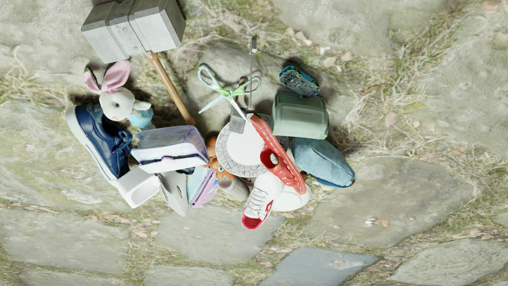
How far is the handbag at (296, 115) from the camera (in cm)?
82.4
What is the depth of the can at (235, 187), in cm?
106.5
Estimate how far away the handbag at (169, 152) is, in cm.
87.8
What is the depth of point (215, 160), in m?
0.933
